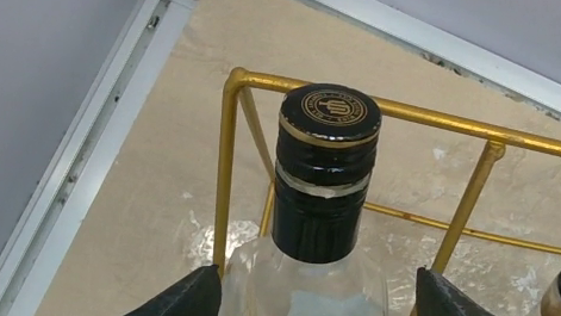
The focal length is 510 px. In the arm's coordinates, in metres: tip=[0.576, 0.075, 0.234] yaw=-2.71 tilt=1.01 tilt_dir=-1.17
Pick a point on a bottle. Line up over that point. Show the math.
Bottle: pixel (320, 212)
Going straight down, the gripper lands at: (316, 276)
Gap right in the picture ≈ 0.001 m
Gap up in the picture ≈ 0.017 m
Picture right, in the arm's axes = (cos(yaw), sin(yaw)) = (cos(-2.71), sin(-2.71)) = (-0.908, -0.418)
Picture up, in the arm's axes = (-sin(yaw), cos(yaw)) = (0.418, -0.908)
Move = gap right × picture right + gap up × picture up = 0.001 × (-0.908, -0.418) + 0.017 × (0.418, -0.908) = (0.006, -0.016) m
Goal = tip + move = (0.576, 0.075) + (0.006, -0.016) = (0.582, 0.059) m
Distance to move = √(0.006² + (-0.016)²) = 0.017 m
Lined up to begin with (within 0.02 m)? 0.017 < 0.02, so yes
